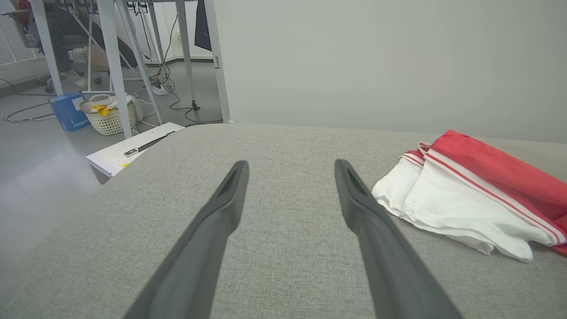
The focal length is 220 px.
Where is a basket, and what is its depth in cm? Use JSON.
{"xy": [107, 124], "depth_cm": 105.7}
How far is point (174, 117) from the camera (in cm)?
129.2
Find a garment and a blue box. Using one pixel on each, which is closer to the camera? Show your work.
Garment: at (471, 195), depth ≈ 24.0 cm
Blue box: at (73, 121), depth ≈ 112.4 cm
Depths: 24.0 < 112.4
Answer: garment
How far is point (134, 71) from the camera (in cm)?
192.8
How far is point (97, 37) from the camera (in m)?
1.646
